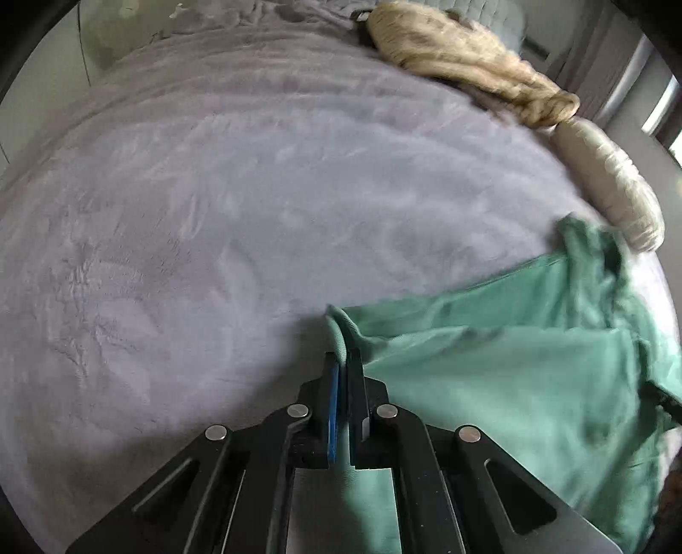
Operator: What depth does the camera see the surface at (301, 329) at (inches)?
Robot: I'd say 5.0 inches.
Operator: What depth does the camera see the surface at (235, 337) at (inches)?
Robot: I'd say 4.8 inches.
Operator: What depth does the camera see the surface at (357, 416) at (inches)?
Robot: I'd say 2.7 inches.
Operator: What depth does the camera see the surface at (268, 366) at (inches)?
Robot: I'd say 4.6 inches.
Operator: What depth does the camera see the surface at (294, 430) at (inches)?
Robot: I'd say 2.5 inches.
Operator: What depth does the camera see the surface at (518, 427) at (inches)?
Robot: I'd say 4.0 inches.
